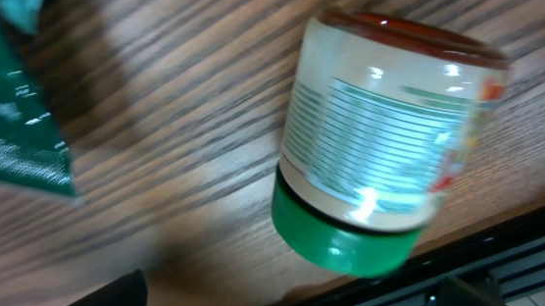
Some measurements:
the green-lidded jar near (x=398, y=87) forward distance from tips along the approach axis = 0.019 meters
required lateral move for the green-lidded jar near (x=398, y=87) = right
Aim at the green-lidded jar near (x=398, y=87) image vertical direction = up
